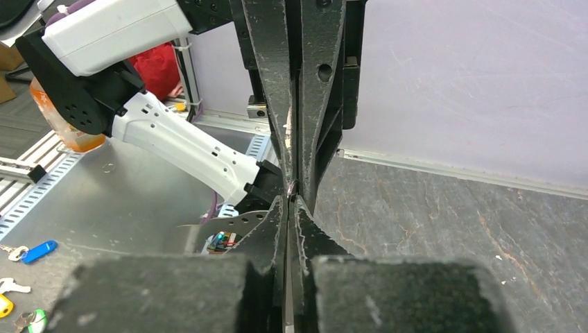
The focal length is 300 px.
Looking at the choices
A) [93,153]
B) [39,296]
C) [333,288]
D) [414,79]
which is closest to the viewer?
[333,288]

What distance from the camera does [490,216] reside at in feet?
1.93

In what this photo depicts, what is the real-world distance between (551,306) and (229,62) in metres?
0.74

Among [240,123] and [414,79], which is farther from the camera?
[240,123]

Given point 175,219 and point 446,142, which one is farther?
point 446,142

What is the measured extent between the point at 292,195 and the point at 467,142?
2.217ft

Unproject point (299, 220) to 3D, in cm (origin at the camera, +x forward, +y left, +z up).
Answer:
(10.7, -0.3, -1.9)

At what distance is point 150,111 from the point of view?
38.9 centimetres

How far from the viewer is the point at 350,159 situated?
677 mm

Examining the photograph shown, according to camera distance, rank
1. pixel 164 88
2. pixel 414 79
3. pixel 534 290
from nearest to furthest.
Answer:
pixel 534 290 → pixel 414 79 → pixel 164 88

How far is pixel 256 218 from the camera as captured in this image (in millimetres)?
417

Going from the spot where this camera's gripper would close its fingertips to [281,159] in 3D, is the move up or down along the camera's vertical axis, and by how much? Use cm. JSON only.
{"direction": "up", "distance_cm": 2.1}

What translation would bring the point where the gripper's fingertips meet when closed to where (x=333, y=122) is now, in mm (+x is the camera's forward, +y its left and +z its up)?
(34, -27, 44)

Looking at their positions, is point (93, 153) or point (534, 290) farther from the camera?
point (93, 153)

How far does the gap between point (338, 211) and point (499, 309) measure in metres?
0.56

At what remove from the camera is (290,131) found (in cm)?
15.8

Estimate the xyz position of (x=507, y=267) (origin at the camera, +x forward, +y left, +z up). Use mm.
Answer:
(515, -374, -173)

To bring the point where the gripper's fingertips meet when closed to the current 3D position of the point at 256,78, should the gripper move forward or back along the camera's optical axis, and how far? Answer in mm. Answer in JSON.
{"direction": "forward", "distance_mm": 42}

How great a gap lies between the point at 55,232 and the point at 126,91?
32.1 centimetres

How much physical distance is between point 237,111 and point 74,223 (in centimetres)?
41.2

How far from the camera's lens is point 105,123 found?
0.37 m

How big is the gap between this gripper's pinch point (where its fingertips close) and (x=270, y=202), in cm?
27.2

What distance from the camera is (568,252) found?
21.35 inches

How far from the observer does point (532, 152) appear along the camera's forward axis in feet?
2.18

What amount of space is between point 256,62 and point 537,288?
0.60 m

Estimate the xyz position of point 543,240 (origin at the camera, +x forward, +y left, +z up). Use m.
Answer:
(0.556, -0.471, -0.136)

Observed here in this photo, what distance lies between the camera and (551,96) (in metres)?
0.57
